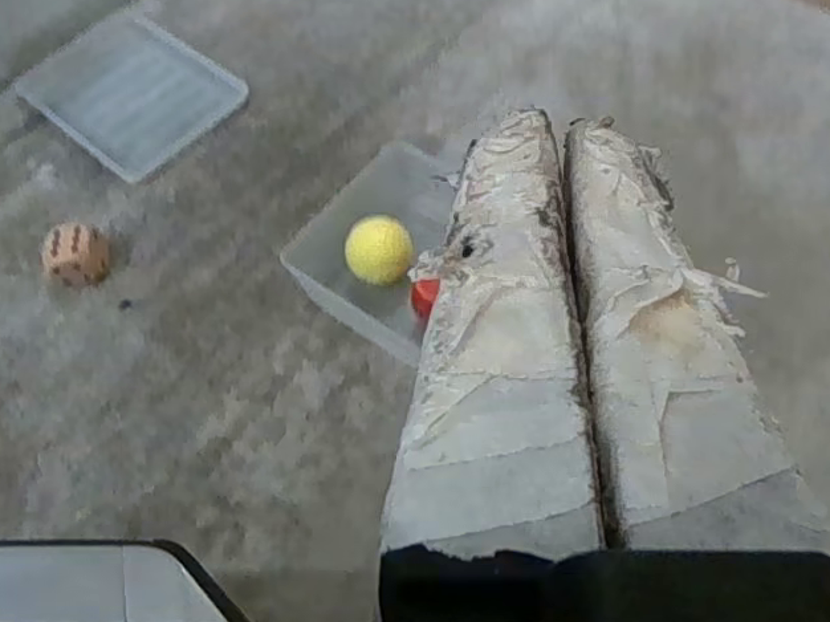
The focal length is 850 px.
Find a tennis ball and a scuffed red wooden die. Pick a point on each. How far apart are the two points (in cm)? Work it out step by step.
Tennis ball: at (378, 240), depth ≈ 84.2 cm
Scuffed red wooden die: at (77, 247), depth ≈ 88.0 cm
Gap across the image ≈ 31.7 cm
Depth gap = 88.0 - 84.2 = 3.8 cm
Distance = √(gap across the image² + depth gap²) = √(31.7² + 3.8²) = 31.9 cm
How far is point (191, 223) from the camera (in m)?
0.95
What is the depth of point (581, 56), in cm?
106.8
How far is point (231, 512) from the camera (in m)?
0.75
